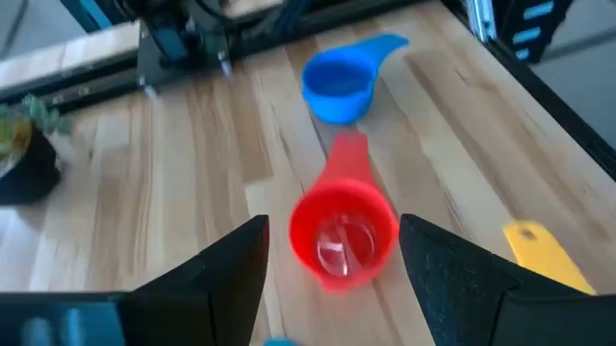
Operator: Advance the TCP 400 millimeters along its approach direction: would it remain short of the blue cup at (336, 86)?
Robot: no
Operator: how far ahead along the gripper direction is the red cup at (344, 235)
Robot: 0.141 meters
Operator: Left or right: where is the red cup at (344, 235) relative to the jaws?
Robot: right
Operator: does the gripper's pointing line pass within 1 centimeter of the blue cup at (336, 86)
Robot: no
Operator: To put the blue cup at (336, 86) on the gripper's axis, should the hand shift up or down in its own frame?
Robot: up
